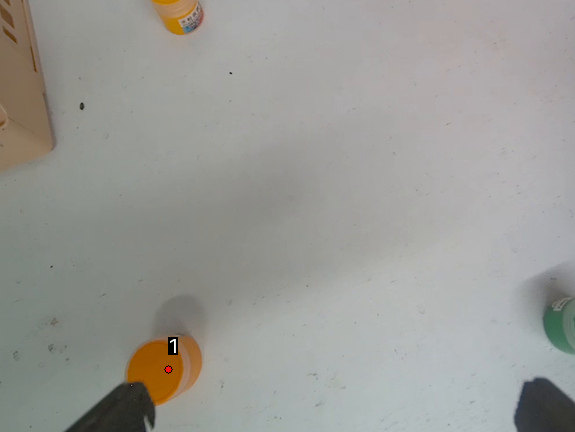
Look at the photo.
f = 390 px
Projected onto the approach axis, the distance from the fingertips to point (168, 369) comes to 9 centimeters.
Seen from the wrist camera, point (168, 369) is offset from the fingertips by 9 centimeters left.
